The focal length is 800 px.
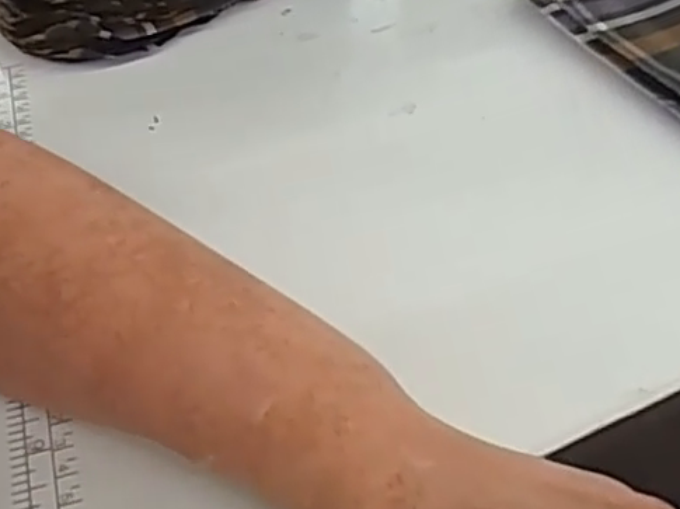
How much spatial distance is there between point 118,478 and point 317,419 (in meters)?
0.087

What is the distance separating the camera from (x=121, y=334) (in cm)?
24.4

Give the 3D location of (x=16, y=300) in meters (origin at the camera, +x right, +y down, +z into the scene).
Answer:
(-0.104, 0.015, 0.249)

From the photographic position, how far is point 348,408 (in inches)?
9.41

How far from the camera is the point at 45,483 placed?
274 mm

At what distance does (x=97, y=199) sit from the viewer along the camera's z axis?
26.7cm

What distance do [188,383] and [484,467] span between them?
3.37 inches

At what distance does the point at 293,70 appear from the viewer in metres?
0.416

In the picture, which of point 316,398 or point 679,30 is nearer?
point 316,398

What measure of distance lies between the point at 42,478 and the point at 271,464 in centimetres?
9.1

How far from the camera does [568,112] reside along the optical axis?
412 mm

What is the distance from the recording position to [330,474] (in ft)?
0.767

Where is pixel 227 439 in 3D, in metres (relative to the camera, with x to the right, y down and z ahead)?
(-0.034, 0.054, 0.240)

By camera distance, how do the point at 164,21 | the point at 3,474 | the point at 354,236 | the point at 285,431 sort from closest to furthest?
the point at 285,431 → the point at 3,474 → the point at 164,21 → the point at 354,236

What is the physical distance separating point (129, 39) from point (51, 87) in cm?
5.0

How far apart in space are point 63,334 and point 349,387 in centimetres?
9.0

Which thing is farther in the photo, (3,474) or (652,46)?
(652,46)

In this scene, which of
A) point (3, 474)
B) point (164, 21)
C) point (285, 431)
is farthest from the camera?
point (164, 21)

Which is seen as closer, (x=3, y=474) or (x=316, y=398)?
(x=316, y=398)

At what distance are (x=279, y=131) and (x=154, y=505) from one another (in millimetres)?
185

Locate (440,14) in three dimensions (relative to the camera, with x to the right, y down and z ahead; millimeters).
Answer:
(58, -138, 460)

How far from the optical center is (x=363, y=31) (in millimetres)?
444

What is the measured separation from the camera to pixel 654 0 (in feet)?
1.514
